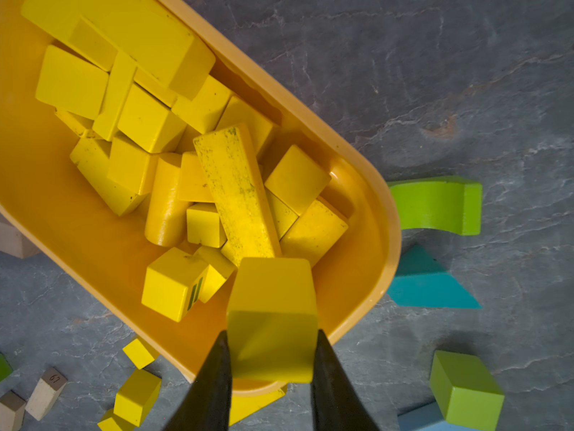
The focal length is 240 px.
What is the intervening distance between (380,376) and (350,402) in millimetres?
176

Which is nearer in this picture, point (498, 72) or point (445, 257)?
point (498, 72)

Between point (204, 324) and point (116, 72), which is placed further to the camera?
point (204, 324)

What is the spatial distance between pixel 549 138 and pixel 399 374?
0.18m

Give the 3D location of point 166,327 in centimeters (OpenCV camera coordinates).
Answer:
(-8.1, 7.0, 15.8)

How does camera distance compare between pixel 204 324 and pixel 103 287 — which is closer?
pixel 103 287

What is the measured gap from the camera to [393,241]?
11.3 centimetres

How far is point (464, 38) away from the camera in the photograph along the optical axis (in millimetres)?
145

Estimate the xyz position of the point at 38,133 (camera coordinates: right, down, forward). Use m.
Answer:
(-0.177, -0.054, 0.156)

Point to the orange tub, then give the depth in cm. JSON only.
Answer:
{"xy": [14, 167], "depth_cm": 14.6}

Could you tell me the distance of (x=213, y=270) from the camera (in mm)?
170

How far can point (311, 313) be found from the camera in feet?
0.27

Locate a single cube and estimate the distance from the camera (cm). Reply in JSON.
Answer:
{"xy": [271, 295], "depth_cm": 8.7}

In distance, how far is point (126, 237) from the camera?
17.9 centimetres

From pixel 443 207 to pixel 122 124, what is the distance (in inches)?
8.20

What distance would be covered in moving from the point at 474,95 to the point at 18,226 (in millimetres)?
292

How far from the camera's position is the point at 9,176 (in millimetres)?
144

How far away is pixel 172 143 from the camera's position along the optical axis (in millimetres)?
164

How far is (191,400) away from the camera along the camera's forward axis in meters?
0.07
